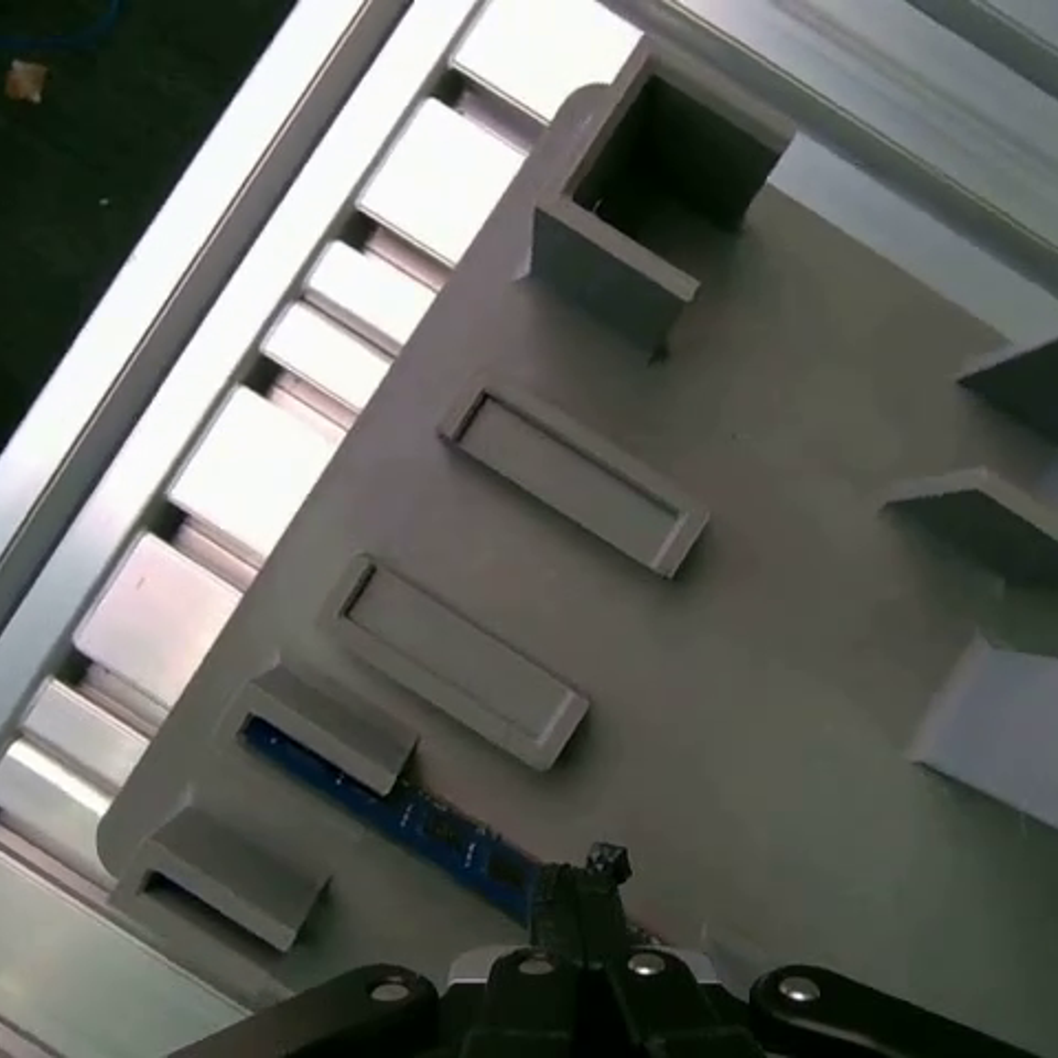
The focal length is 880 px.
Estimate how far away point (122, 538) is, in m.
0.198
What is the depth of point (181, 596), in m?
0.197
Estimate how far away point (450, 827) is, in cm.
17.9
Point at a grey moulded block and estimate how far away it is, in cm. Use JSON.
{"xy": [684, 153], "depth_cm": 17.4}
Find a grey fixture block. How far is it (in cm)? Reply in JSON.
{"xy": [516, 435], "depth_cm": 18.2}
